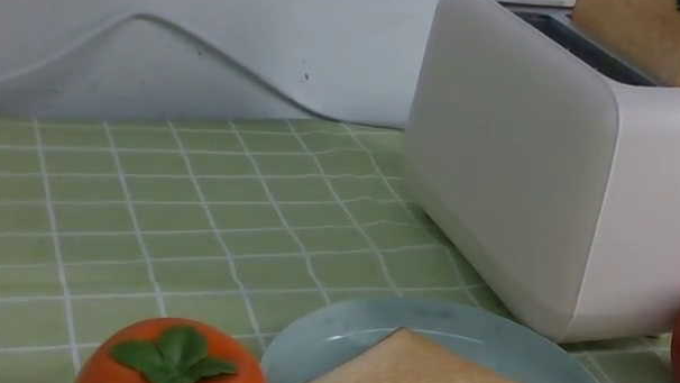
What is the distance between the camera and the spot at <672, 281>, in m? Just the number.
0.556
What is the distance between the camera and the spot at <679, 331>, in m? Just the number.
0.543
What is the distance between the camera and the spot at <442, 297>, in m? Just the number.
0.623
